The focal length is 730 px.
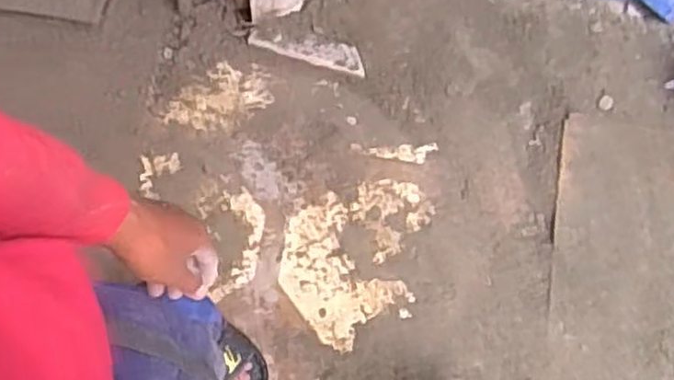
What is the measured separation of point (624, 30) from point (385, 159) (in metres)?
0.549

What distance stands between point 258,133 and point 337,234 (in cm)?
25.2

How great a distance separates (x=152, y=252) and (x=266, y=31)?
97.1 cm

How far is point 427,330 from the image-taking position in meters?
1.307

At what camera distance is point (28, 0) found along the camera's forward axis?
1498mm

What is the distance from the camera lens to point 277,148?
55.96 inches

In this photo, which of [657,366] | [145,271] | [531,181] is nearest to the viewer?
[145,271]

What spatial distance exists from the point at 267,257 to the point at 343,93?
1.199 feet

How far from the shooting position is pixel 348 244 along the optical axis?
136.3 cm

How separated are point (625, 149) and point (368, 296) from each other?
563 mm

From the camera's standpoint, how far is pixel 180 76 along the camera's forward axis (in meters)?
1.460

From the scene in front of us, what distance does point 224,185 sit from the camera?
1.387 meters

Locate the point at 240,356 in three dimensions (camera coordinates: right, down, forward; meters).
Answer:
(-0.164, 0.282, 1.229)

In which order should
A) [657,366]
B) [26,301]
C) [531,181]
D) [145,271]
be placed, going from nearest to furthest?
[26,301] → [145,271] → [657,366] → [531,181]

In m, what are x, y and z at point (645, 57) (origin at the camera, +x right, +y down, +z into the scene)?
(0.608, -0.259, 1.477)

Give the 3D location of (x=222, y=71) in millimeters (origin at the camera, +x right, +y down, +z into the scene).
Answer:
(-228, -234, 1470)

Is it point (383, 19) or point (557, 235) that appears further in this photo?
point (383, 19)

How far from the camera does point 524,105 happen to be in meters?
1.455

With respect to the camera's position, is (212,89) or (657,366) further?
(212,89)

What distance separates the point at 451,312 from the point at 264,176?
43.3 cm

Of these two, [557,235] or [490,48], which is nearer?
[557,235]

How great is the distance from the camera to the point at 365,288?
1.338 metres

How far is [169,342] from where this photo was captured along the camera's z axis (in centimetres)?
62.1
